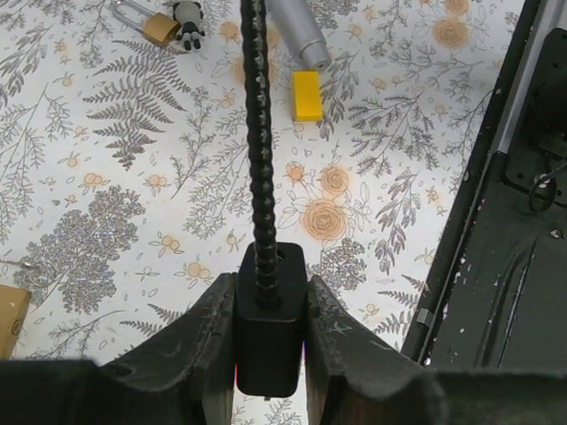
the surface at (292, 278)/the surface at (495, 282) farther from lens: the surface at (495, 282)
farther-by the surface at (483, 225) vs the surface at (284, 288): 328 millimeters
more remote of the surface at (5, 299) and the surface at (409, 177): the surface at (409, 177)
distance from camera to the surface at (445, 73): 502 millimeters
